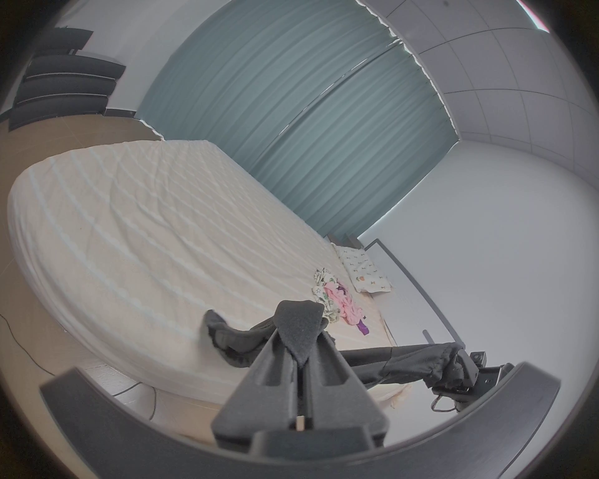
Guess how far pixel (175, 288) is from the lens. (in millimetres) 289 mm.
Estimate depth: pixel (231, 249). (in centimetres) 52.7 cm.
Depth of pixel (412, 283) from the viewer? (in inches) 48.9 in.
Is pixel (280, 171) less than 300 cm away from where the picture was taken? Yep.
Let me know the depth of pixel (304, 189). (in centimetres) 182.9 cm.
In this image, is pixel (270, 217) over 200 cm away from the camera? Nope.
